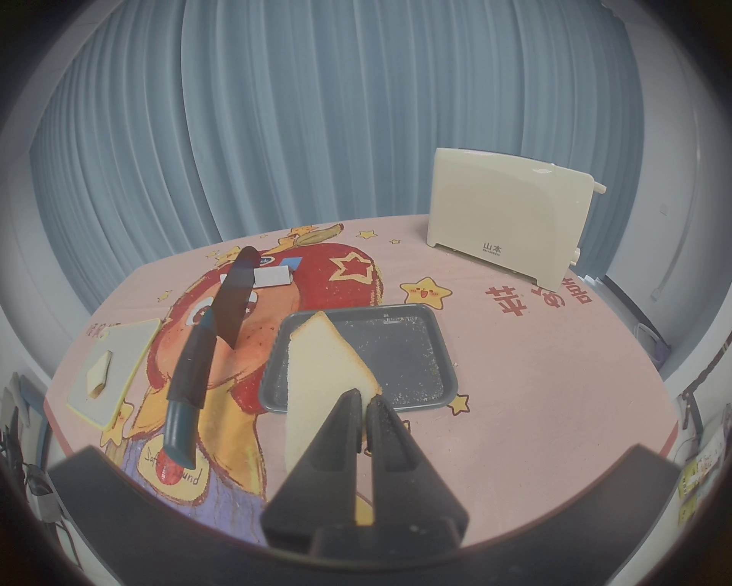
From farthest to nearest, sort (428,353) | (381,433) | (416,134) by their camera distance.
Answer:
(416,134) → (428,353) → (381,433)

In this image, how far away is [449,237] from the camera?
0.293m

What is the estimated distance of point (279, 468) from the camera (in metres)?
0.105

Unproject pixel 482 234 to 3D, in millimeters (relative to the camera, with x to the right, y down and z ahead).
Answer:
(165, -84, 252)

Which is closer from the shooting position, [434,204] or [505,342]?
[505,342]

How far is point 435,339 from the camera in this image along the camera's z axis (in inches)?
6.80

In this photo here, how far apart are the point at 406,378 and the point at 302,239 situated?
13.78 inches

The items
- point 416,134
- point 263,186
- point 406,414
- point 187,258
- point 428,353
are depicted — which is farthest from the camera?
point 263,186

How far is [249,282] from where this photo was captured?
0.817ft

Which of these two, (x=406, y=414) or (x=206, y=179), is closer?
(x=406, y=414)

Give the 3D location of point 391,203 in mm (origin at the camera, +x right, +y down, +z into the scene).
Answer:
(121, -437, 909)

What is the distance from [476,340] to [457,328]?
0.076 ft

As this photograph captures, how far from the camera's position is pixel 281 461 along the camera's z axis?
0.358ft

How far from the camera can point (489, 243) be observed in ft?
0.823

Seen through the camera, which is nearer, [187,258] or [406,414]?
[406,414]

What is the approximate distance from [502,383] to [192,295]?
45.0 cm

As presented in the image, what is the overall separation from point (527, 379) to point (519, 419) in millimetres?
40

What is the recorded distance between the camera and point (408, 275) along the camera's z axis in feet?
0.881

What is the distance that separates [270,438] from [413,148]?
1006 mm

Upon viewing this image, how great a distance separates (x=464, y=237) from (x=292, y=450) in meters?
0.314

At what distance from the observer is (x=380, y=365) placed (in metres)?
0.165

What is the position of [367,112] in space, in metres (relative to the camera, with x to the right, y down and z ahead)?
(0.006, -0.738, 0.632)

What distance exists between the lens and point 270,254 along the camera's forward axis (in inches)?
14.24
